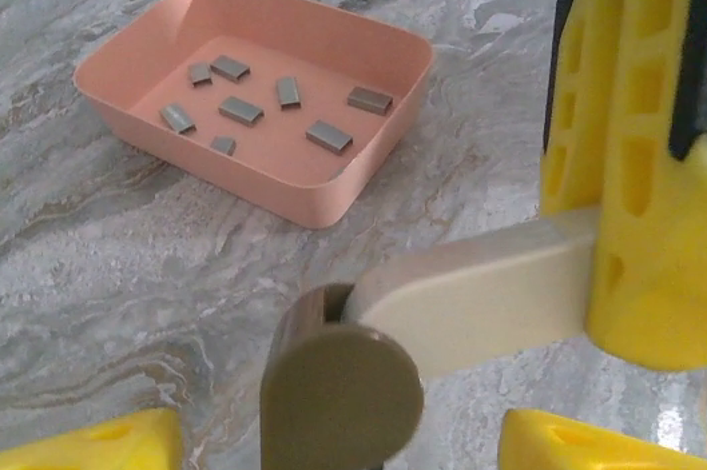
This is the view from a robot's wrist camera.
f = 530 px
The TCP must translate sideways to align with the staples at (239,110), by 6 centimetres to the left.
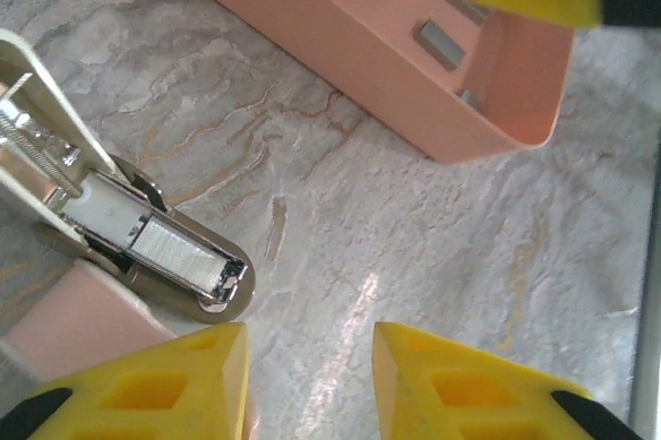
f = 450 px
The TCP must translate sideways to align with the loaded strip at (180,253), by 4 centimetres to the left.
